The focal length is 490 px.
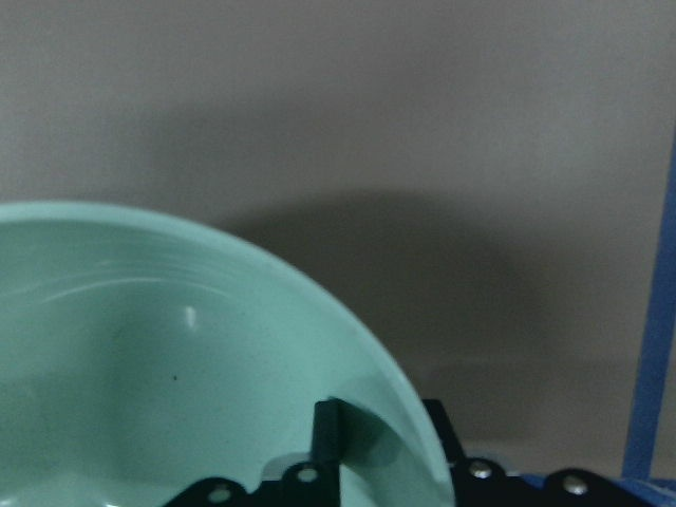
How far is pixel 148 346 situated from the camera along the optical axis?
0.164 m

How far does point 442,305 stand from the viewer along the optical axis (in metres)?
0.167

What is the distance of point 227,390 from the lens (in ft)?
0.556

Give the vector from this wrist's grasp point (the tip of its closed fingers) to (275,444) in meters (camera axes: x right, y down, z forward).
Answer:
(-0.036, 0.009, 0.012)

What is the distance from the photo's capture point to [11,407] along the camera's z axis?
15.7 centimetres

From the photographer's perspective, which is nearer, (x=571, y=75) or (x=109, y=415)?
(x=571, y=75)

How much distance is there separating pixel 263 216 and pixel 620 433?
0.478 feet

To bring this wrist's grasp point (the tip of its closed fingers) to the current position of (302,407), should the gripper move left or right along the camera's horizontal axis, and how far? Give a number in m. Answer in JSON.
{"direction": "left", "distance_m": 0.026}

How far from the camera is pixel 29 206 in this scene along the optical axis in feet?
0.430

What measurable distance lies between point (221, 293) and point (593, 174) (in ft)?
0.410

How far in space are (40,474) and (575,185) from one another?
7.97 inches

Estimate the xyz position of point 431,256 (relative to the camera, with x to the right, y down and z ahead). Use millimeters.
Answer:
(30, 0, 163)

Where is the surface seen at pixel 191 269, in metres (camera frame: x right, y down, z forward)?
(-0.047, 0.005, 0.155)

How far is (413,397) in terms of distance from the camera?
0.136 meters

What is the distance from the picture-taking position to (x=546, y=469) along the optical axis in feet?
0.576

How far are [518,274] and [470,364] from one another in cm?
3.5

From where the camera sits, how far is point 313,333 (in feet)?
0.524

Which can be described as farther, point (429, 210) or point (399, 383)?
point (429, 210)

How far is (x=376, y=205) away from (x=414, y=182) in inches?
0.56

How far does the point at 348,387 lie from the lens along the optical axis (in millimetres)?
152

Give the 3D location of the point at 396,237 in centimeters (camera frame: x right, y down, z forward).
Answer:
(1.8, -0.6, 16.2)

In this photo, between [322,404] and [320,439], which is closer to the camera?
[320,439]

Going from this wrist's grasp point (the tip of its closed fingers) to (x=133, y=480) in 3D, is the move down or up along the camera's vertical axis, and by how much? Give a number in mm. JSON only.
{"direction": "down", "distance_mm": 23}

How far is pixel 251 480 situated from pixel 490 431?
8.7 cm

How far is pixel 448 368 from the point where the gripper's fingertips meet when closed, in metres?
0.033
